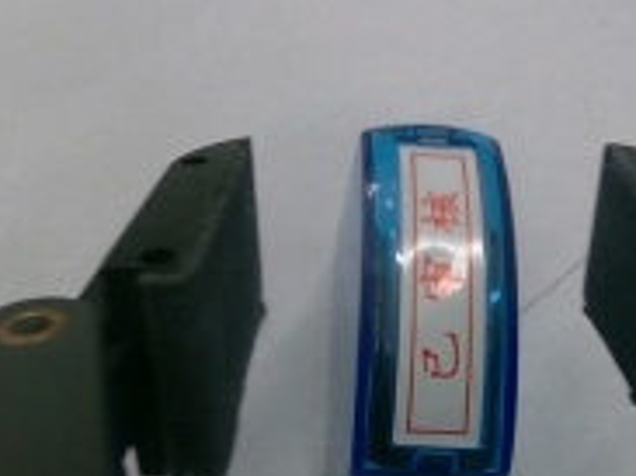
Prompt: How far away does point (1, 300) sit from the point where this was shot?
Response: The distance from the camera to point (1, 300) is 15 centimetres.

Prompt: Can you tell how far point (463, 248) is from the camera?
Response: From where the picture was taken, point (463, 248) is about 9 centimetres away.

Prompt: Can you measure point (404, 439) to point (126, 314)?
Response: Straight-line distance, point (404, 439) to point (126, 314): 3 centimetres.

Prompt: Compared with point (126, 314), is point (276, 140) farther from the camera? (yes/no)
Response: yes

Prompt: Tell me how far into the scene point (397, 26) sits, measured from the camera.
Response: The range from the camera to point (397, 26) is 17 centimetres.

